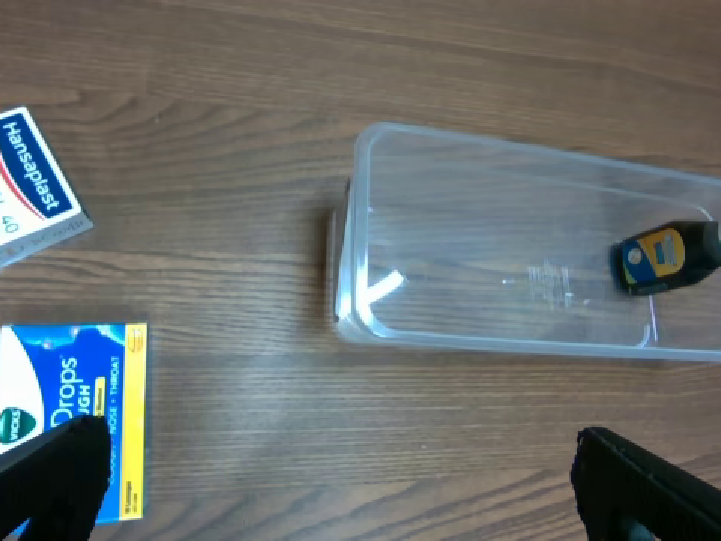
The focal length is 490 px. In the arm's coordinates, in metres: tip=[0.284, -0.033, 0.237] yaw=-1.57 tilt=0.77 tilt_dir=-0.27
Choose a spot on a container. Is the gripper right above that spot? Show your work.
Container: pixel (479, 223)
Going straight down, the gripper lands at: (242, 419)
Gap right in the image ~ 0.187 m
Gap up in the image ~ 0.161 m
Image right, in the arm's axes = (cos(yaw), sin(yaw)) = (cos(-1.57), sin(-1.57)) = (0.001, -1.000)
Image up, in the arm's axes = (-sin(yaw), cos(yaw)) = (1.000, 0.001)
Move = gap right * image right + gap up * image up = 0.187 * (0.001, -1.000) + 0.161 * (1.000, 0.001) = (0.161, -0.187) m
New position = tip + move = (0.284, -0.033) + (0.161, -0.187) = (0.445, -0.220) m
Distance to move = sqrt(0.161**2 + (-0.187)**2) = 0.247 m
Lined up (within 0.02 m)? 0.247 >= 0.02, so no
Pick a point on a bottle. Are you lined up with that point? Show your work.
Bottle: pixel (673, 254)
Going straight down, the gripper lands at: (242, 419)
Gap right in the image ~ 0.315 m
Gap up in the image ~ 0.125 m
Image right, in the arm's axes = (cos(yaw), sin(yaw)) = (cos(-1.57), sin(-1.57)) = (0.001, -1.000)
Image up, in the arm's axes = (-sin(yaw), cos(yaw)) = (1.000, 0.001)
Move = gap right * image right + gap up * image up = 0.315 * (0.001, -1.000) + 0.125 * (1.000, 0.001) = (0.125, -0.315) m
New position = tip + move = (0.284, -0.033) + (0.125, -0.315) = (0.409, -0.348) m
Distance to move = sqrt(0.125**2 + (-0.315)**2) = 0.339 m
Lined up (within 0.02 m)? 0.339 >= 0.02, so no
